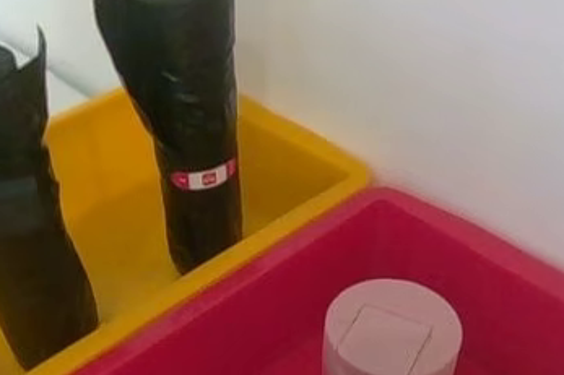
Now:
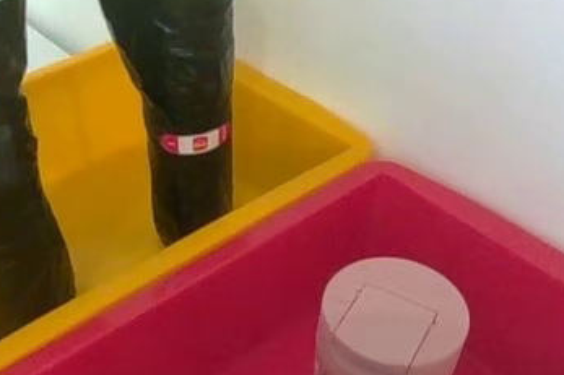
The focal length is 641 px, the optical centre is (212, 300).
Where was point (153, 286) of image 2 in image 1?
[170, 314]
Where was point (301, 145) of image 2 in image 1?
[304, 174]
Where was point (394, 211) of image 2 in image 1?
[393, 234]
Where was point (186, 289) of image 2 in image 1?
[200, 316]
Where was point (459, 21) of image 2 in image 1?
[442, 58]
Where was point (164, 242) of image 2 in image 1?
[180, 272]
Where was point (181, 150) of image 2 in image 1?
[191, 185]
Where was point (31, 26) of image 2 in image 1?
[47, 70]
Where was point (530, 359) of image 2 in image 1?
[529, 368]
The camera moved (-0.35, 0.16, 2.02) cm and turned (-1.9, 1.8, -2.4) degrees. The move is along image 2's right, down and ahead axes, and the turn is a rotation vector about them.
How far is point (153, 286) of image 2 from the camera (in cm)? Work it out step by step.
Match in image 1: (170, 314)
Lens distortion: small
With the camera's turn undone = (170, 314) rotated by (1.9, -1.8, 2.4) degrees = (150, 291)
Parallax in y = 291 - 286 = 5 px, too small to triangulate
Estimated depth ≈ 24.4 cm
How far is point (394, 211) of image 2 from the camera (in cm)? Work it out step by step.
Match in image 1: (393, 234)
Lens distortion: small
With the camera's turn undone = (393, 234) rotated by (1.9, -1.8, 2.4) degrees = (375, 220)
Parallax in x = 375 - 394 = -19 px
Pixels from centre = 375 - 212 = 163 px
Depth = (focal length * move right - pixels from centre * move ahead) / parallax = (641 * (-0.35) - 163 * 2.02) / (-19) = (-224.35 - 329.26) / (-19) = -553.61 / (-19) = 29.1 cm
